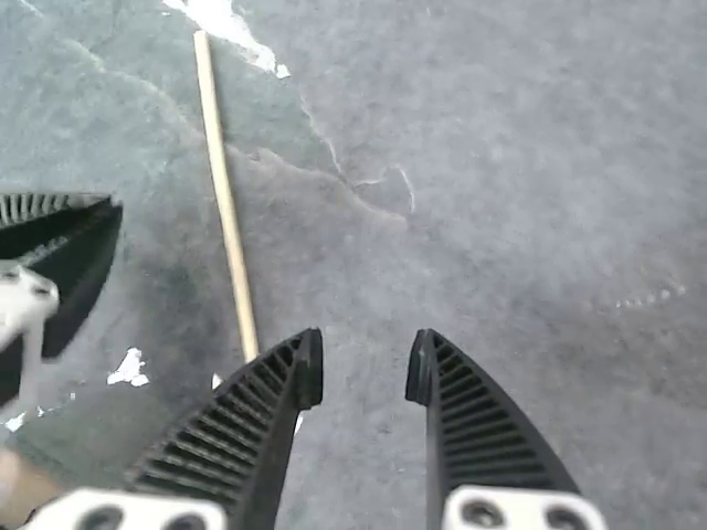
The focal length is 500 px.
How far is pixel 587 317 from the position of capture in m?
0.210

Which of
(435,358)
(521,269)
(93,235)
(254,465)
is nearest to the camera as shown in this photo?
(254,465)

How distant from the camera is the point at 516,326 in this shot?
212 mm

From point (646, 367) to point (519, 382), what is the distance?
52 millimetres

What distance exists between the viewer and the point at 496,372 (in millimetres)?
210

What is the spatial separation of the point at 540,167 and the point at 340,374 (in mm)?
126

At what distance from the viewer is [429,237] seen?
0.717 ft

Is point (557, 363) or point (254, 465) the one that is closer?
point (254, 465)

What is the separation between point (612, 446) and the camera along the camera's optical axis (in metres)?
0.203

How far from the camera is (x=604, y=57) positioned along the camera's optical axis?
22.2cm

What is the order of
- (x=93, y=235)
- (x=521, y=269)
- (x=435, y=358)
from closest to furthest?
(x=435, y=358), (x=93, y=235), (x=521, y=269)

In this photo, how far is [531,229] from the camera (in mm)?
216

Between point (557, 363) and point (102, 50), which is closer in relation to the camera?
point (557, 363)

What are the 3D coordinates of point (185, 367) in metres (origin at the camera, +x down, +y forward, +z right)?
(0.045, 0.219, -0.079)

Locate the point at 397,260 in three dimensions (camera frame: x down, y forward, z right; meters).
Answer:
(-0.002, 0.218, 0.014)

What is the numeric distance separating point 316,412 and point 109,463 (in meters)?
0.092

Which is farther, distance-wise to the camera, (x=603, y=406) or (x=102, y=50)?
(x=102, y=50)

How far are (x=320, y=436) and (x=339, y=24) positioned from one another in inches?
7.31

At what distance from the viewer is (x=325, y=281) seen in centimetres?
21.9

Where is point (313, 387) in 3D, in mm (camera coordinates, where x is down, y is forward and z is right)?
(30, 121, -13)

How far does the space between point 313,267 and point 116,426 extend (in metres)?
0.110

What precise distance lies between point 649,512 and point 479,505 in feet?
0.563

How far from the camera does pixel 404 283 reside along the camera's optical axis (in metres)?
0.217
